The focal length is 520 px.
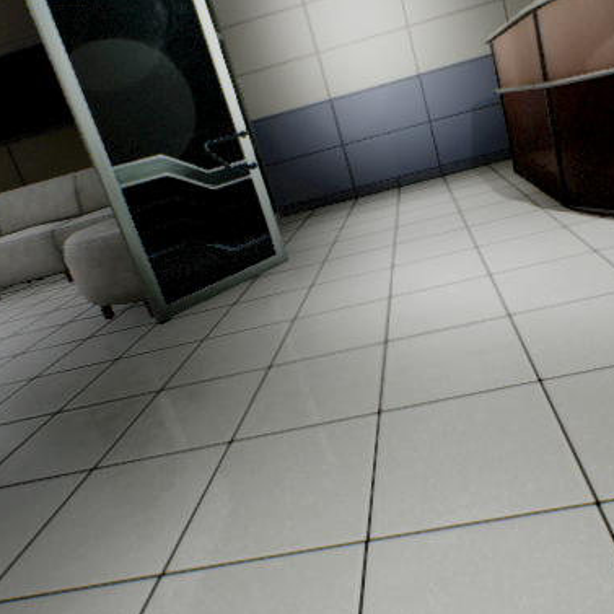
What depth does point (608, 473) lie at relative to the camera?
3.68ft

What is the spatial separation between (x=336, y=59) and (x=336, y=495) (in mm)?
5075

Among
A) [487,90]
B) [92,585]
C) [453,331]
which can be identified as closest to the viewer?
[92,585]

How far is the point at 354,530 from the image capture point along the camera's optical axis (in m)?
1.25

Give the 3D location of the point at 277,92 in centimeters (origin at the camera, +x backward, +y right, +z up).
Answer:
(-561, -30, 237)

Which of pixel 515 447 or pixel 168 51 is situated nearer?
pixel 515 447

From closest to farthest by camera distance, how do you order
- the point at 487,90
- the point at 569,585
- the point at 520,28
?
the point at 569,585 → the point at 520,28 → the point at 487,90

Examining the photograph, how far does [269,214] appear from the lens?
3755mm

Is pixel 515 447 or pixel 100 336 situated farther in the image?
pixel 100 336

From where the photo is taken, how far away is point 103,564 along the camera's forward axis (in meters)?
1.46

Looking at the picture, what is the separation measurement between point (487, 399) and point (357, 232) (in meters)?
2.81

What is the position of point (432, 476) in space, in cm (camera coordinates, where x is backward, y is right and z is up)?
(-131, 32, -42)

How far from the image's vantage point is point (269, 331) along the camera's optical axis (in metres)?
2.65

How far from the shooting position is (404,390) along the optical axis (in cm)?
173

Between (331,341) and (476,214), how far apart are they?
188cm

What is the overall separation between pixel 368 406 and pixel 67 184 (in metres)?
5.70

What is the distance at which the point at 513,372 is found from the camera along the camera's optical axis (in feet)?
5.27

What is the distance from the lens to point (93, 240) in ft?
11.3

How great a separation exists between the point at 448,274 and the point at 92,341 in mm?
2254

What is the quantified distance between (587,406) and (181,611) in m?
1.08

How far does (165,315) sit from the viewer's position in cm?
338

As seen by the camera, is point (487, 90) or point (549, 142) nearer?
point (549, 142)

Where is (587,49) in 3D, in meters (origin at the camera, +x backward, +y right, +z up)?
(-2.36, 1.41, 1.30)
